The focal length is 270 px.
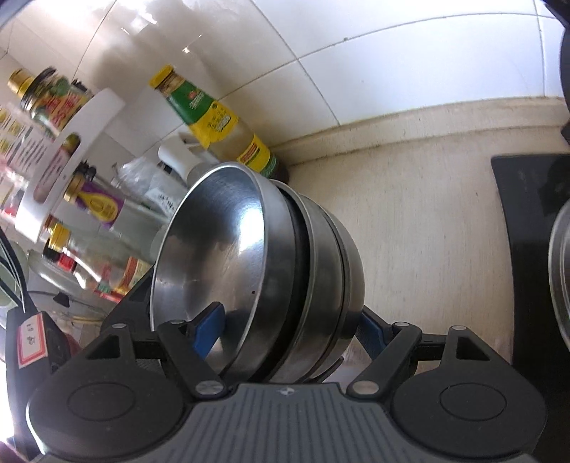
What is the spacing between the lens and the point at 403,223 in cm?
28.8

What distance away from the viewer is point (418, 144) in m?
0.322

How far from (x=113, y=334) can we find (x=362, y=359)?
228 millimetres

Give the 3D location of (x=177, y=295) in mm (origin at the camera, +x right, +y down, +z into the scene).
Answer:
(-71, 32, 159)

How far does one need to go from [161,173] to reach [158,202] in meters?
0.074

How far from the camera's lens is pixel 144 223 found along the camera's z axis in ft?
0.959

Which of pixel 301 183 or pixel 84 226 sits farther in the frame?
pixel 301 183

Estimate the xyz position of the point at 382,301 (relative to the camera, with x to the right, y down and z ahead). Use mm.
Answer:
(99, 58, 261)

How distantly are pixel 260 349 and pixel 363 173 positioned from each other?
32.7 centimetres

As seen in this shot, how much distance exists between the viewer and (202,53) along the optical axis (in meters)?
0.281

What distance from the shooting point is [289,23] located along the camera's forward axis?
0.230 m

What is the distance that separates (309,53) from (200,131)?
6.92 inches

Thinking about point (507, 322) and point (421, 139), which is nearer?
point (507, 322)

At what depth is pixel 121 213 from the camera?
0.266 metres

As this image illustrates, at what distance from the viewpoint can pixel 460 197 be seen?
0.257 m

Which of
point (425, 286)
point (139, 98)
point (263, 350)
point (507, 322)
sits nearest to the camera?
point (263, 350)

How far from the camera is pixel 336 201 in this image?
14.22 inches

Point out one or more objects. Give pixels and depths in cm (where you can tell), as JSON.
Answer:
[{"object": "white rack", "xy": [68, 160], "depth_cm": 20.3}, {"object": "black stove", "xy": [527, 249]}]
